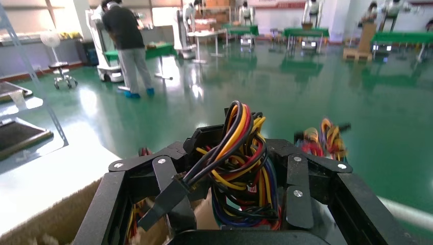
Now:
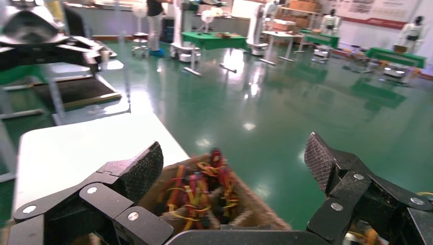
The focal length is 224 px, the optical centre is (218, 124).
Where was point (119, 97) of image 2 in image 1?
[50, 135]
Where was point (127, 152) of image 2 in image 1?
[71, 185]
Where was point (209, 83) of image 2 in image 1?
[148, 96]
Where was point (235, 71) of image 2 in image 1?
[171, 78]
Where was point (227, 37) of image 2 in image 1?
[153, 47]
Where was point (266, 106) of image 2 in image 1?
[208, 103]
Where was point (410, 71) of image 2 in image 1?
[321, 41]
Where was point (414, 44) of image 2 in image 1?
[316, 17]
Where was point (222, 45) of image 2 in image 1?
[150, 56]
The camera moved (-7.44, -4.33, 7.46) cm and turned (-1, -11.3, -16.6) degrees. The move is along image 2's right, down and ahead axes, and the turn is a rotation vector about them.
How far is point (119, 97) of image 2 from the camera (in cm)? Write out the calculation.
Match in image 1: (50, 135)
Lens distortion: small
Without the rotation = (50, 135) rotated by (1, 11.3, 16.6) degrees = (114, 93)
Shift in x = 114 - 119 = -5 px, too small to triangulate
Depth by eye ~ 187.9 cm
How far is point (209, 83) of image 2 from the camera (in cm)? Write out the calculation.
Match in image 1: (148, 96)
Lens distortion: small
Without the rotation = (148, 96) rotated by (1, 11.3, 16.6) degrees = (204, 81)
Shift in x = 204 - 209 = -5 px, too small to triangulate
Depth by eye ~ 348.9 cm
